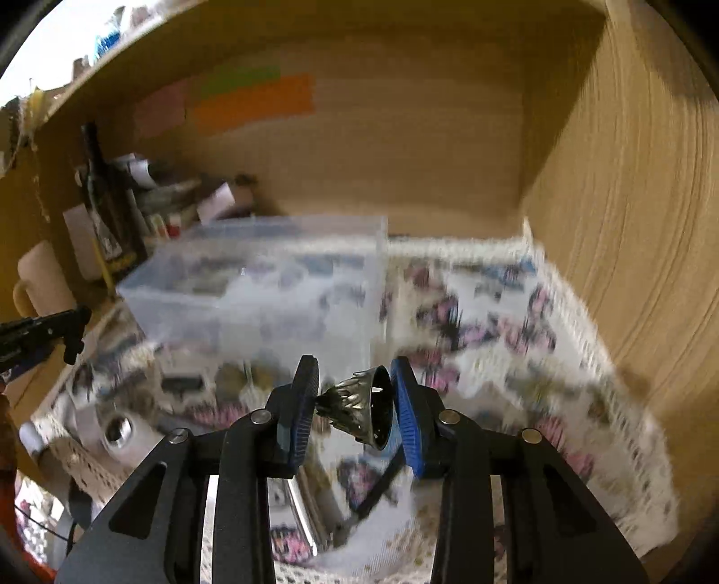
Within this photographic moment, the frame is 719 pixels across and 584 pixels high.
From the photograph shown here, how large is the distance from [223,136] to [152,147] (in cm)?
17.8

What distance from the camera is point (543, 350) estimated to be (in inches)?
8.65

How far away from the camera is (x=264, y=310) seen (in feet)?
0.59

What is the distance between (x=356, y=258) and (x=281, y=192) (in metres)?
0.18

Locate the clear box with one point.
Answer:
[270,288]

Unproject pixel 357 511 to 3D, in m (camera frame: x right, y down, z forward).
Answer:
(0.002, 0.126, 0.130)

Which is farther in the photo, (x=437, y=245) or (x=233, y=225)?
(x=437, y=245)

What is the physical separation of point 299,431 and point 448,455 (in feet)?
0.14

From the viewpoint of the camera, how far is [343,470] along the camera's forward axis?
15.4 cm

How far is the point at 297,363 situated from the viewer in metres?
0.21

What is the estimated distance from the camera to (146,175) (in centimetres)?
29.8

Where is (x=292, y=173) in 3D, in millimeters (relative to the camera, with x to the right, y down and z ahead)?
(-96, -199, 404)

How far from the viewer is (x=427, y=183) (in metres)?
0.39

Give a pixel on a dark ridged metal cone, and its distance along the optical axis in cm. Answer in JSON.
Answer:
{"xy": [360, 407], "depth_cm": 10.5}

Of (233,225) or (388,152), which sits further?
(388,152)

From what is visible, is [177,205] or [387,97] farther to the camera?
[177,205]

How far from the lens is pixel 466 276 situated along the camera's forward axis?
12.59 inches

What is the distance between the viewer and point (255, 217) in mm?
412

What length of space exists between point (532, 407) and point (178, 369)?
0.30 metres
